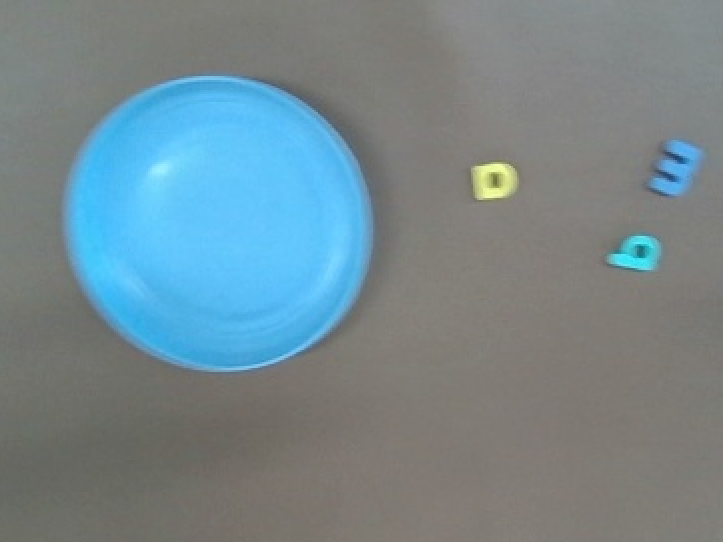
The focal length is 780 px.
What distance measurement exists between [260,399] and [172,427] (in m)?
0.07

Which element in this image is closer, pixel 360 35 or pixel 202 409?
pixel 360 35

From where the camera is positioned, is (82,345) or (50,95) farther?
(82,345)

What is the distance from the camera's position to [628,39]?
0.52 m

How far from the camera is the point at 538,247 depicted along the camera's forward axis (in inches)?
21.53

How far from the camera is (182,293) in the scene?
552mm

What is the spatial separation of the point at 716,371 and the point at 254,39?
40.8 cm

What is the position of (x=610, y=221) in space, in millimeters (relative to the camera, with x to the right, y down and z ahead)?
(177, -35, 542)

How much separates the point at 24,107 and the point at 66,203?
0.07 m

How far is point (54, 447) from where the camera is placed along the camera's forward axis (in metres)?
0.58

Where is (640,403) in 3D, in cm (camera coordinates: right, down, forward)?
(21.1, 10.0, 56.9)

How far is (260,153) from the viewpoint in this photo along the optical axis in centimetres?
53.2

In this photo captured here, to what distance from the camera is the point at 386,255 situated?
550 millimetres

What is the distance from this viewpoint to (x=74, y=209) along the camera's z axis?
522 millimetres

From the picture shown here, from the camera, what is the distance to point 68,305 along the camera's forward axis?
56.2 cm

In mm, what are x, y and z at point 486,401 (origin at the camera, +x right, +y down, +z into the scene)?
(94, 97, 571)

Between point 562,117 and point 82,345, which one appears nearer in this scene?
point 562,117

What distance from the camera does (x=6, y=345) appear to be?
0.57m

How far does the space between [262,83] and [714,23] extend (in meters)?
0.31

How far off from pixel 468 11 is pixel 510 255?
6.58 inches

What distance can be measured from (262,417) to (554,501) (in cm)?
23.4
